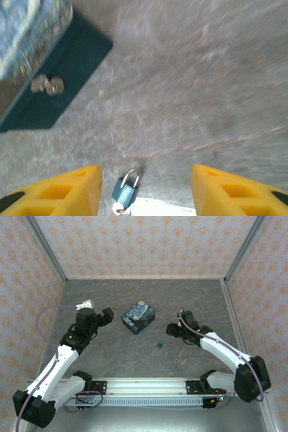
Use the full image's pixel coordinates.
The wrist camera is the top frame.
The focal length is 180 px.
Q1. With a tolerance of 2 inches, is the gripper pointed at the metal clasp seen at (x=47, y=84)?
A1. No

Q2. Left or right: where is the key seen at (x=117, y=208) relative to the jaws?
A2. The answer is left.

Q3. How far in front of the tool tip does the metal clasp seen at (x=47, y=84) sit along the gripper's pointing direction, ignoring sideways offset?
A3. Something like 12.1 centimeters.

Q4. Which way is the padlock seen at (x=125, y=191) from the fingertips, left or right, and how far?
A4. About 2.3 centimeters to the left.

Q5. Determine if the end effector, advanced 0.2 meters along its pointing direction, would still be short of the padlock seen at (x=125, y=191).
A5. No

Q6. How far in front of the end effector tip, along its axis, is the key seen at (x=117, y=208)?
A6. The key seen at (x=117, y=208): 6.5 centimeters.

